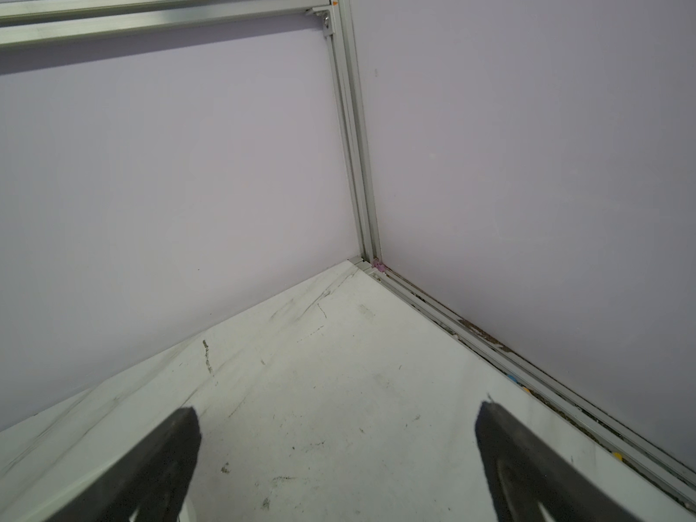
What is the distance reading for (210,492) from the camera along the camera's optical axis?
26.9 cm

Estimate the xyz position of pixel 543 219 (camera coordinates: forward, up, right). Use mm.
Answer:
(300, 39, 193)

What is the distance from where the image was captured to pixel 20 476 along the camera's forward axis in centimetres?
30.6

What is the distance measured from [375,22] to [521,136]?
0.242m

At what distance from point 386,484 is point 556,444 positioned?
14.8 centimetres

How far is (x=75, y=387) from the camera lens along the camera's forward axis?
410mm

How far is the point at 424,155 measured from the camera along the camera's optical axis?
39.9 cm

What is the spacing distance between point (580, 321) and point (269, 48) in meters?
0.486

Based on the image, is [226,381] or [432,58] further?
[226,381]

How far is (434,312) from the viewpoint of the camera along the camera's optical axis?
0.432 m

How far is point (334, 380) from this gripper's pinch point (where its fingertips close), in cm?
26.5

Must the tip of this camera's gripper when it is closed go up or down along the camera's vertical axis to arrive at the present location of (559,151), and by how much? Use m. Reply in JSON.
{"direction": "up", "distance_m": 0.138}

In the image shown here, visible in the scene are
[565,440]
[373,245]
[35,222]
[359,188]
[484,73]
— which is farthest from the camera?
[373,245]

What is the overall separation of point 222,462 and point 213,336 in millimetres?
190

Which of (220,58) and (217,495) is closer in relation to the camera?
(217,495)

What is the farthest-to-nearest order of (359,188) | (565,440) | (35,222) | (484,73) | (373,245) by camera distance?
(373,245), (359,188), (35,222), (484,73), (565,440)

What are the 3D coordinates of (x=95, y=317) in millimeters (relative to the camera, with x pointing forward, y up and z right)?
(393, -73, -352)

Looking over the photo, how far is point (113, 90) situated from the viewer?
321mm

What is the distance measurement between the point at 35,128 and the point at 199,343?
309mm

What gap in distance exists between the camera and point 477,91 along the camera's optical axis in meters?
0.303

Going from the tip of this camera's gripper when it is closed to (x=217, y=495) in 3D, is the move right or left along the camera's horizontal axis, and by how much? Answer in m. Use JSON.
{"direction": "left", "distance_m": 0.113}

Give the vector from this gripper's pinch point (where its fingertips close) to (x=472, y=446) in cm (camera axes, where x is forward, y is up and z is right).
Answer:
(17.5, -10.7, 11.5)

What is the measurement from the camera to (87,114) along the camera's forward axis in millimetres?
316

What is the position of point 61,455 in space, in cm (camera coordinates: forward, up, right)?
(31.8, -20.4, -32.3)

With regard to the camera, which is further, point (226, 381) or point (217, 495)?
point (226, 381)

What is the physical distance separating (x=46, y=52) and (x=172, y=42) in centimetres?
12.2

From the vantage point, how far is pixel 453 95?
32.6 centimetres
